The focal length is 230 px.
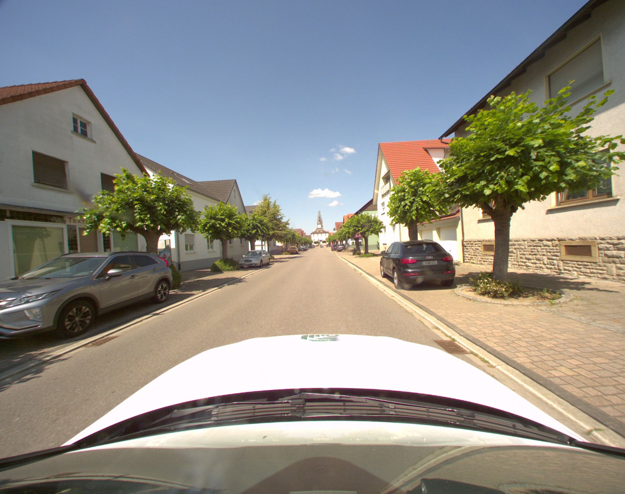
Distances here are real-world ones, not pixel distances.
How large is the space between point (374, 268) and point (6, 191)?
15372mm

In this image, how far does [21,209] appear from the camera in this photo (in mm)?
7717

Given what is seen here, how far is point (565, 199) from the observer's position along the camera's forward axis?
7.64 metres

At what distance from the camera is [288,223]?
30888mm

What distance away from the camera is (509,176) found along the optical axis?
4.75m

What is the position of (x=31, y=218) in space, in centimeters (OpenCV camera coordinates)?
(-1009, -95, 827)

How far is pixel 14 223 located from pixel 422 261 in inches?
528

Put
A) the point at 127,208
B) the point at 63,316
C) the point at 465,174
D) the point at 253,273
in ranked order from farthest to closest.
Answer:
the point at 253,273 > the point at 127,208 > the point at 465,174 > the point at 63,316

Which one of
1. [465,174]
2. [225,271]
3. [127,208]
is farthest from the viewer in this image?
[225,271]

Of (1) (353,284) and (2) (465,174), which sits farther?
(1) (353,284)

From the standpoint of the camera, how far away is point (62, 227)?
363 inches

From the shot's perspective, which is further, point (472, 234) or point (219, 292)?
point (472, 234)

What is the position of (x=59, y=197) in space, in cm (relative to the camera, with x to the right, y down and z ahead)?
(-1014, -186, 920)

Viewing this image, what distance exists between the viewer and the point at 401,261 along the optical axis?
7.50 meters

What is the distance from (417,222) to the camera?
11191 millimetres

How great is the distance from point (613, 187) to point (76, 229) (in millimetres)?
18281

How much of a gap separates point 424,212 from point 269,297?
7565mm

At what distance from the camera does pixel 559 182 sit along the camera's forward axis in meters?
4.68

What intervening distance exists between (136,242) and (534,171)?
16581mm

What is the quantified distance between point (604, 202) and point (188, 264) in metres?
21.3

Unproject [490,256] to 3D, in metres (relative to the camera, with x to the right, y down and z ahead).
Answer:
(8.17, 0.49, 11.01)

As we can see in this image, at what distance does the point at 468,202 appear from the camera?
251 inches

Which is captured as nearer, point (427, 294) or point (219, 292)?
point (427, 294)
